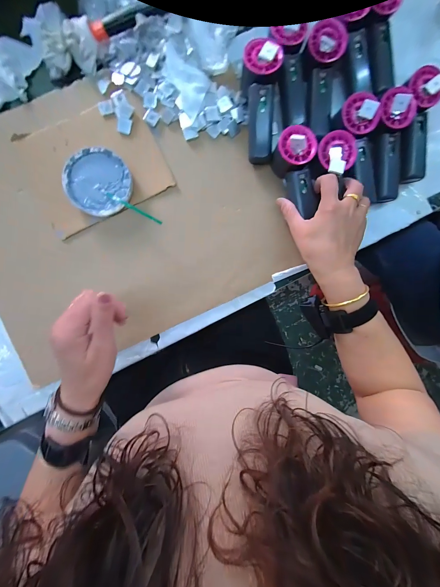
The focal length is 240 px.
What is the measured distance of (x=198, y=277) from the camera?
40.0cm

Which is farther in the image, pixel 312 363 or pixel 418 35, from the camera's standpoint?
pixel 312 363

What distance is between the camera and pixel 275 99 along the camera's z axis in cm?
39.5

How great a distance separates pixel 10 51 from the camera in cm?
38.3

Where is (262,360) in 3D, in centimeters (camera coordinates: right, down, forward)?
(10.0, 15.9, 57.7)

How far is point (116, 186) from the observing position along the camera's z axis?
15.33 inches

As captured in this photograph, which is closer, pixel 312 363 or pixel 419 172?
pixel 419 172

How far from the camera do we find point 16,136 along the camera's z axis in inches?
14.82

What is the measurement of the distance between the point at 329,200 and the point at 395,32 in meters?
0.327

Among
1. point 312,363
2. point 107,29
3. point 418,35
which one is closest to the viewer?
point 107,29

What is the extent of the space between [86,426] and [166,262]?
0.815 feet

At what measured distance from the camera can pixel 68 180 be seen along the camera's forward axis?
0.378 metres

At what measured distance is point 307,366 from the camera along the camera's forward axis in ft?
3.801

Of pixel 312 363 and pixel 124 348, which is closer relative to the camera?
pixel 124 348

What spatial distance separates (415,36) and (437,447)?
0.618 metres

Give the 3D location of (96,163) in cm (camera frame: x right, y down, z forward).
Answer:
(-19.4, -20.3, 38.2)

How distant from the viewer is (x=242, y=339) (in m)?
0.574

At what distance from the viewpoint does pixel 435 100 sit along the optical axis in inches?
14.78

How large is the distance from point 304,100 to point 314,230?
0.746 feet

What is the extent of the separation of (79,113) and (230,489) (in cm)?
53.0

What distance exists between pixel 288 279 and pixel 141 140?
33.1 centimetres

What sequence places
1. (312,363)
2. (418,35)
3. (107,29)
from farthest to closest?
1. (312,363)
2. (418,35)
3. (107,29)

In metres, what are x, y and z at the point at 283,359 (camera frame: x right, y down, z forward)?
(0.151, 0.158, 0.584)
